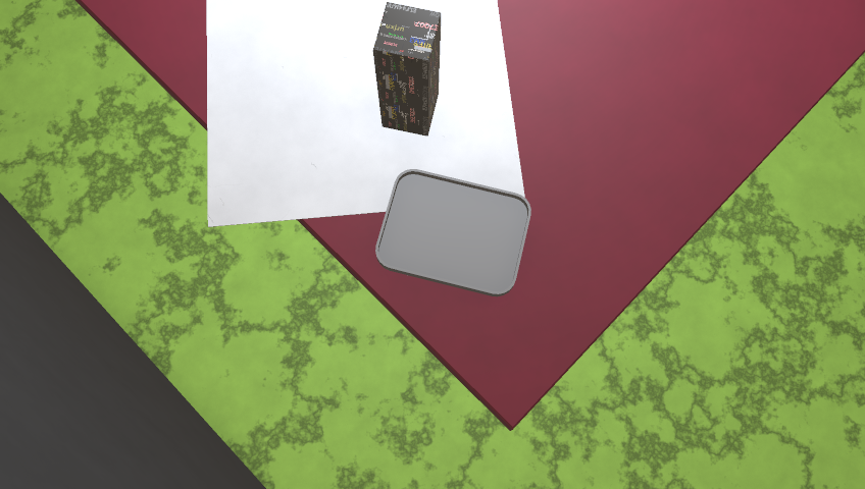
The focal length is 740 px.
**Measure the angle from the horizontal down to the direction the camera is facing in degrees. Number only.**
73

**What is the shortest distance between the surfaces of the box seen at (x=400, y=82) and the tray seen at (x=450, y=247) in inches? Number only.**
2

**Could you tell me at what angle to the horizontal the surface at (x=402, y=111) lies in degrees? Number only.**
90

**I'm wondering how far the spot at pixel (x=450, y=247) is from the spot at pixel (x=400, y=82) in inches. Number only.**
7

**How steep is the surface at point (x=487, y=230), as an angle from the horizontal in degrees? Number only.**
0

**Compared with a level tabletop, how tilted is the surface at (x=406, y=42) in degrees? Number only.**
0

